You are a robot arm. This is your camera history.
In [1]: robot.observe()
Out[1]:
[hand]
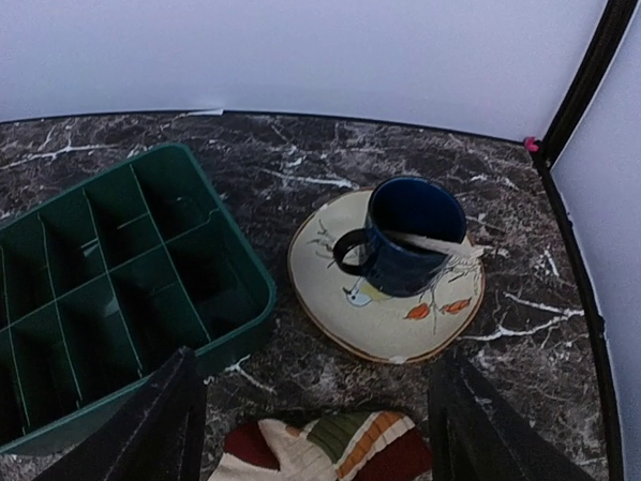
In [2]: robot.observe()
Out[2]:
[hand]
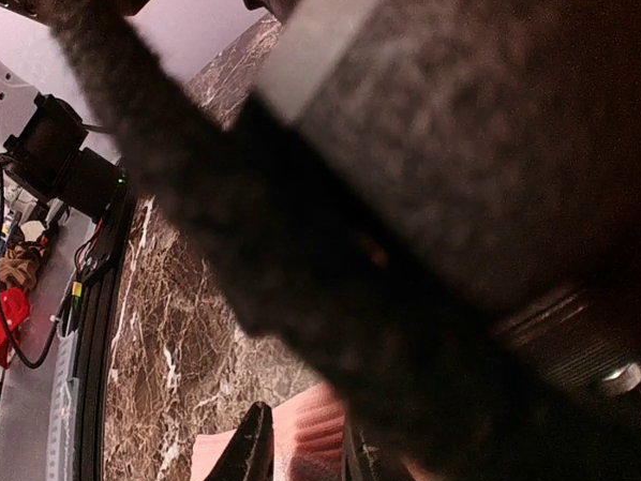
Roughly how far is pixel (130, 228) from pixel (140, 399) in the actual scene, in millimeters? 132 mm
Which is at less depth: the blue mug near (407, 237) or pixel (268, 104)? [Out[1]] the blue mug near (407, 237)
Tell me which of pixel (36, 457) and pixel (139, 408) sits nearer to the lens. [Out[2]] pixel (139, 408)
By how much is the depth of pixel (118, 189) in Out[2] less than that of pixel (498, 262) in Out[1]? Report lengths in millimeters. 100 mm
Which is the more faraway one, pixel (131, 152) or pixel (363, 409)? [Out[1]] pixel (131, 152)
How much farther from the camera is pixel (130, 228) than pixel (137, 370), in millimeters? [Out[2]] 69 mm
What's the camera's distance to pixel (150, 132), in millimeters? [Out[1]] 508 mm
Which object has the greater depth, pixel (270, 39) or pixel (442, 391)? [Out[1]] pixel (270, 39)
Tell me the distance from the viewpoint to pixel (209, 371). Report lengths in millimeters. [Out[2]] 145 mm
